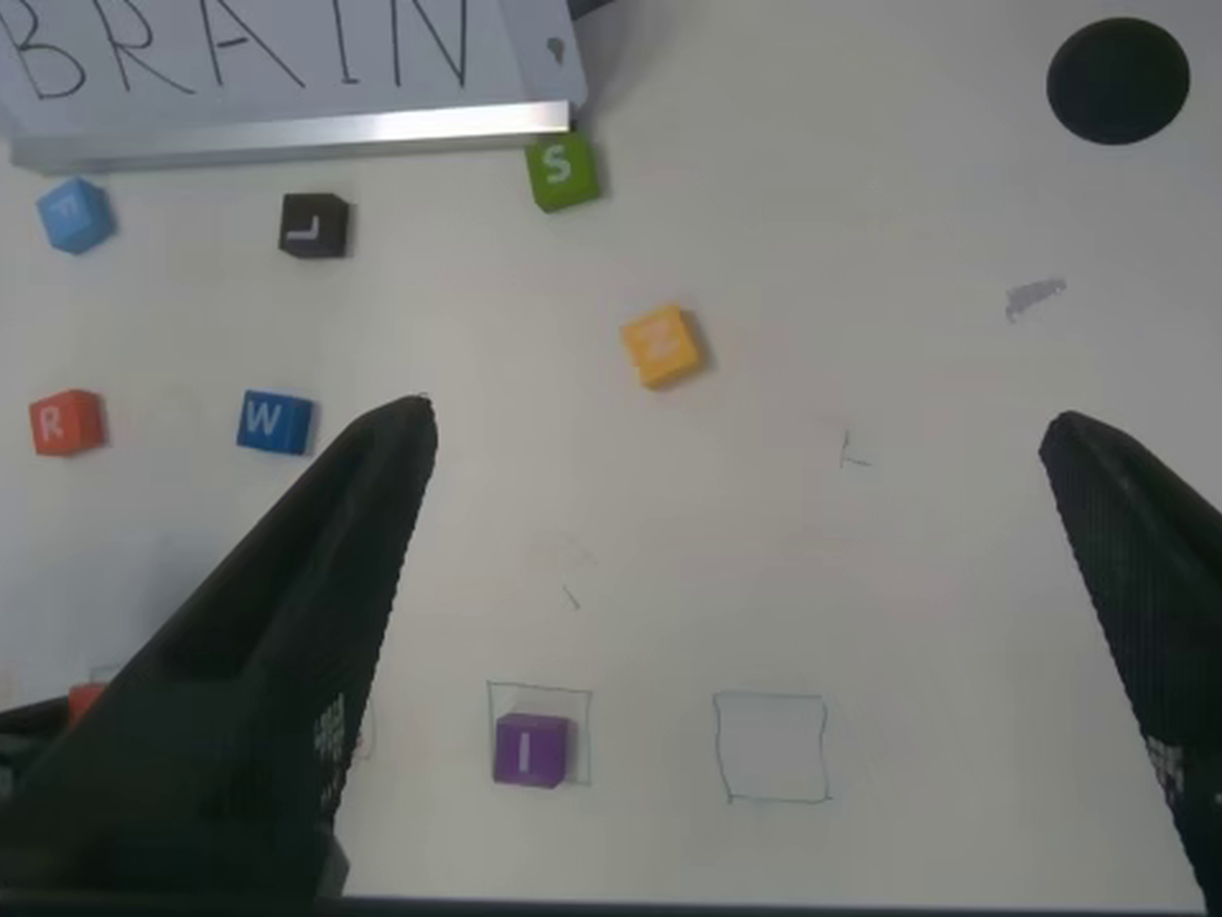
How far does the block at column 77, row 215 sit from the green square at column 563, row 177 (metres)? Just the number.
0.279
Looking at the green square at column 563, row 177, how wide is it (metres)? Just the number.
0.032
width of the block at column 77, row 215 (metres)? Just the number.
0.035
